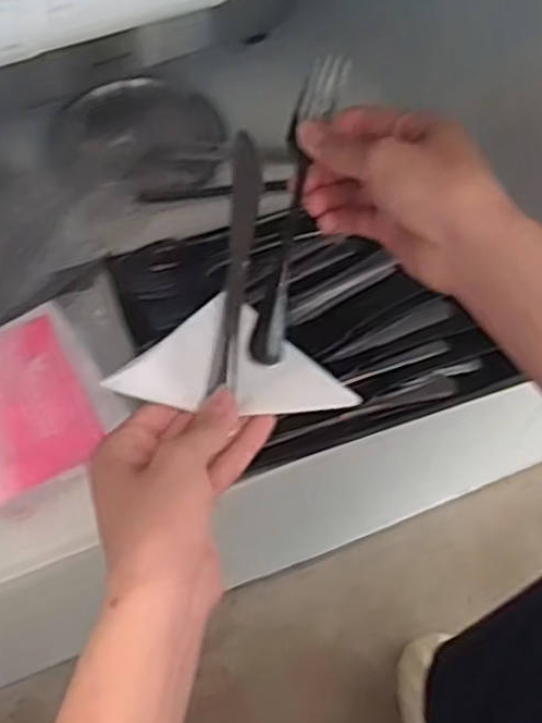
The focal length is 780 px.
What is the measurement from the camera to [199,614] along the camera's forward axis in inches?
15.04

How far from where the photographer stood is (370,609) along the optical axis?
0.89m

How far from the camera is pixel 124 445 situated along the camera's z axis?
0.43 meters

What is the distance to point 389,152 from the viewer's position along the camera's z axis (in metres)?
0.42

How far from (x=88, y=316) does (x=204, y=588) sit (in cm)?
27.2

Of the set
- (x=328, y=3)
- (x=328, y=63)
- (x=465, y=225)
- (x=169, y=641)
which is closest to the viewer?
(x=169, y=641)

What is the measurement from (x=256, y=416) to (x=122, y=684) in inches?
6.77

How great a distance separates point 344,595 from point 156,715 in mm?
555

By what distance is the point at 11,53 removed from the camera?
0.21 meters

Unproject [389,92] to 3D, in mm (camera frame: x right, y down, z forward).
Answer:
(113, -259, 762)

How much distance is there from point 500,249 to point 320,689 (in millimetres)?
609

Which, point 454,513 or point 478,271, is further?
point 454,513

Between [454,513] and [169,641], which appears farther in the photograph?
[454,513]

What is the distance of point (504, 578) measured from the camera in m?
0.92

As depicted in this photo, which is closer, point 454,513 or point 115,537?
point 115,537

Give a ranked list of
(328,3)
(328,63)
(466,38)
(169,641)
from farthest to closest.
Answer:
(328,3)
(466,38)
(328,63)
(169,641)

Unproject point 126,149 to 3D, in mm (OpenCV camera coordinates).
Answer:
(-129, -190, 699)

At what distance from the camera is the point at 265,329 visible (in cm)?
41.9

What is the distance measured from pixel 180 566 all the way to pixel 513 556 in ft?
2.14

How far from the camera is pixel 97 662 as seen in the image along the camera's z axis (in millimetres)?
352

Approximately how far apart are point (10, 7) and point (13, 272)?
449 mm

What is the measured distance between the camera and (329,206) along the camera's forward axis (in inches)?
18.47

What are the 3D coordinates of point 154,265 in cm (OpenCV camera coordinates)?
(-9.9, -8.1, 65.9)
